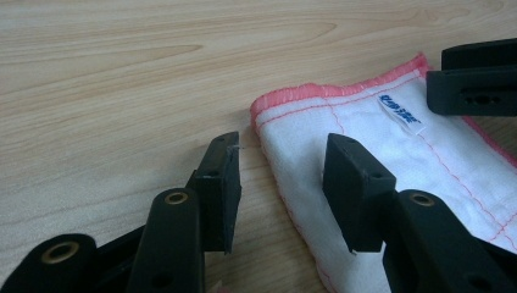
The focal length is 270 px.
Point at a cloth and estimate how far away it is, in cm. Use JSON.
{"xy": [444, 160], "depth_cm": 12.1}
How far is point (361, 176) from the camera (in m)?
0.07
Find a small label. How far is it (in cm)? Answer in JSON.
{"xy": [394, 108], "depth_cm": 13.7}
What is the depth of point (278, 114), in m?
0.10
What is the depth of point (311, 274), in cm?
9.6
